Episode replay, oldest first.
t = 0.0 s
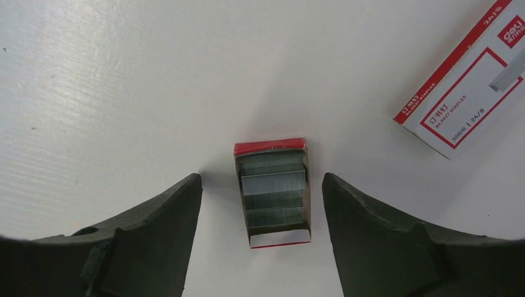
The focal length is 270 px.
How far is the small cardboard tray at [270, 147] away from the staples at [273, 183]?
20 millimeters
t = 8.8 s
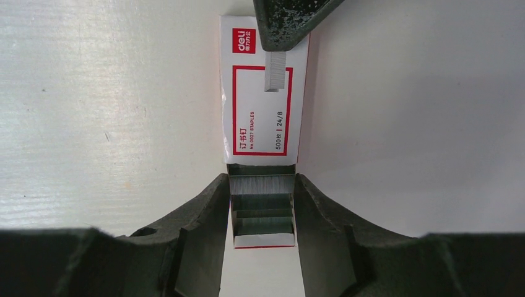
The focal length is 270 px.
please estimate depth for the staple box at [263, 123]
127 millimeters
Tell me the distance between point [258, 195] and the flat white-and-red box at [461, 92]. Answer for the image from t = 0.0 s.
113 millimeters
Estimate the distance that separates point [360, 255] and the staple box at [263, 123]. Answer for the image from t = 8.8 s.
88 millimeters
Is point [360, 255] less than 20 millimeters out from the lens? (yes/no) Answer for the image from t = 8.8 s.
No
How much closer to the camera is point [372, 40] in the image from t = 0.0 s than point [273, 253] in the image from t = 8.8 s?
59 millimeters
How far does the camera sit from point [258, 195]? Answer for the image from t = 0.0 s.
148 millimeters
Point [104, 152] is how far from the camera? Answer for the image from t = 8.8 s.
145 millimeters
